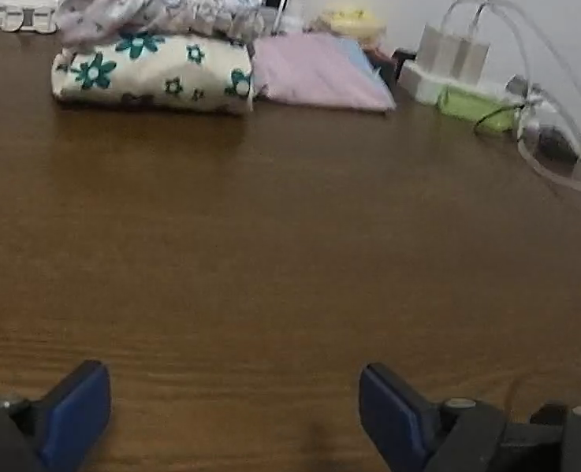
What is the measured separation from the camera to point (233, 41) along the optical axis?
44.8 cm

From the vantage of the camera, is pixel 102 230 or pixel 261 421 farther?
pixel 102 230

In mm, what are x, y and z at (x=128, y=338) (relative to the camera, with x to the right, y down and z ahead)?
(-65, 42, 231)

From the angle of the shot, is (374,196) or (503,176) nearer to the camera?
(374,196)

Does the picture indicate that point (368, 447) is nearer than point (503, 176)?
Yes

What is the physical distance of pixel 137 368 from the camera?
0.717ft

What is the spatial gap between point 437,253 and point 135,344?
20.3 cm

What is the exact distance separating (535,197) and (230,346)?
357mm

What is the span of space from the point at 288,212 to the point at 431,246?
0.09 meters

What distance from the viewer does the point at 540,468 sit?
0.09m

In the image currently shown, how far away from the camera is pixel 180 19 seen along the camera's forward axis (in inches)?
16.08

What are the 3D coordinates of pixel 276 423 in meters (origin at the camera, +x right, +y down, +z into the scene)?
(-0.005, 0.070, 0.212)

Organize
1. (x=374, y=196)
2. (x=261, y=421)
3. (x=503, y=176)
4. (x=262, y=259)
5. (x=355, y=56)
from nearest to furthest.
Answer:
(x=261, y=421)
(x=262, y=259)
(x=374, y=196)
(x=503, y=176)
(x=355, y=56)

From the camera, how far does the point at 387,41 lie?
73.6 centimetres

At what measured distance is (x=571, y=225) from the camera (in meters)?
0.46

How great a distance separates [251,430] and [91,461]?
59 mm

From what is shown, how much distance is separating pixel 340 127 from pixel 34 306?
13.49 inches

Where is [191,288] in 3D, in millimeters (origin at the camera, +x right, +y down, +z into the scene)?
(-46, 24, 270)

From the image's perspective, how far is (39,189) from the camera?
31.0 centimetres

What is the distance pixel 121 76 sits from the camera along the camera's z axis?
15.87 inches

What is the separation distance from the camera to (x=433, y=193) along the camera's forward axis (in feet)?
1.42

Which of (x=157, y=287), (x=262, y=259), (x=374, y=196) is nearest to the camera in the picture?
(x=157, y=287)

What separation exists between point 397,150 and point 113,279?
1.007 feet
